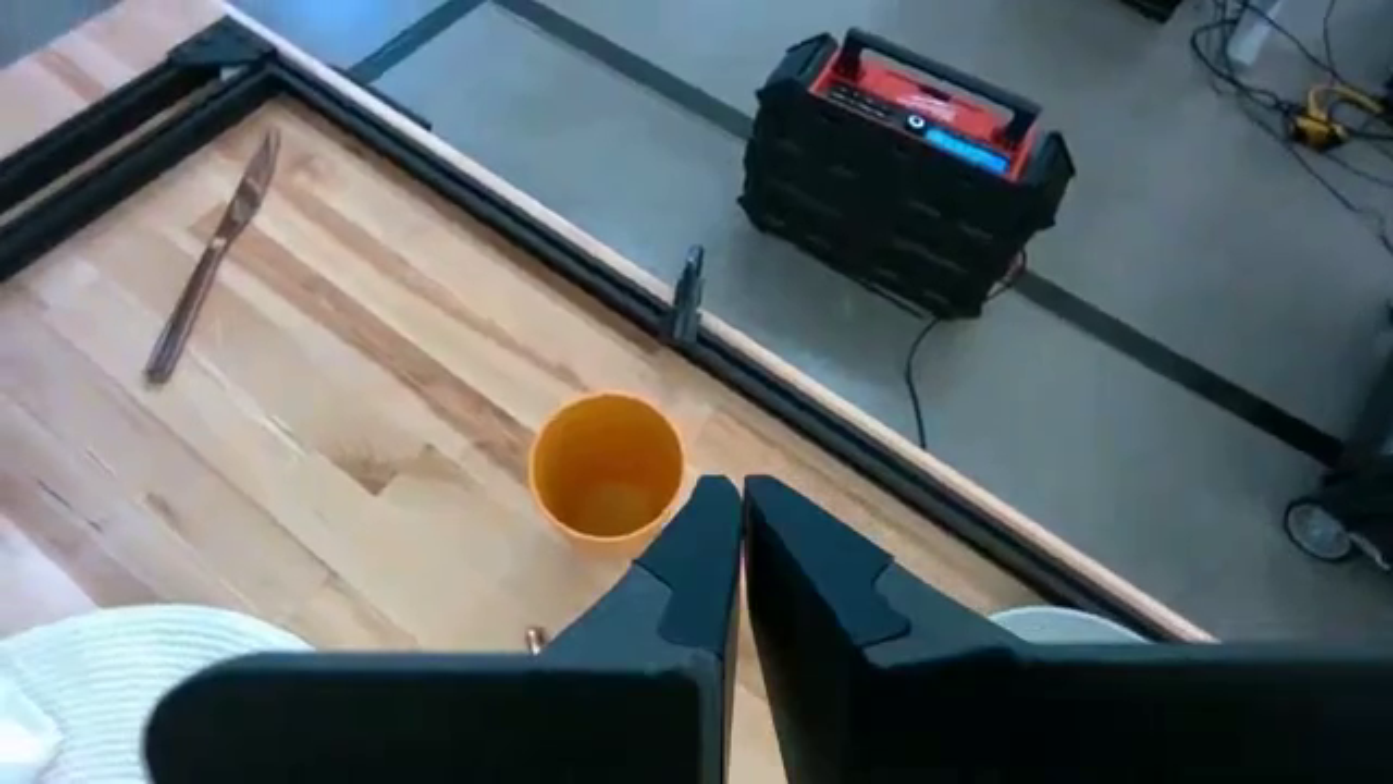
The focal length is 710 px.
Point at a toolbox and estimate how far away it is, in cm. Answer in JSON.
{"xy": [906, 173], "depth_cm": 121.3}
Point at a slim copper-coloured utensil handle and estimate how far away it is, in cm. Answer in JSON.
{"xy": [253, 184], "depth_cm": 54.3}
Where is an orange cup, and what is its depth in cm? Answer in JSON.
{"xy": [606, 460], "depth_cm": 40.7}
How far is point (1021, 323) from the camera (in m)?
1.47
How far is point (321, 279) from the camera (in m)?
0.51
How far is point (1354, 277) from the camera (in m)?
1.57
